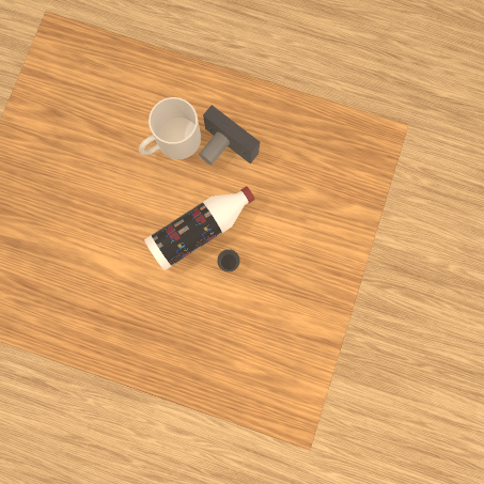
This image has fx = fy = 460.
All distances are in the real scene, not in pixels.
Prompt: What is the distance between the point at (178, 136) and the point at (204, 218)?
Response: 20 centimetres.

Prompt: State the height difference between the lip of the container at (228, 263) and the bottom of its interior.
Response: 3 centimetres.

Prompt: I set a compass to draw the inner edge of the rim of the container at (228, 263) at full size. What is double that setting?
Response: 3 centimetres.

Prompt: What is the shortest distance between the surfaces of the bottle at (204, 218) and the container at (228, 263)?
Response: 3 centimetres.

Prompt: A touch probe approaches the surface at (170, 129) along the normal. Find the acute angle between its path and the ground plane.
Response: 90 deg.

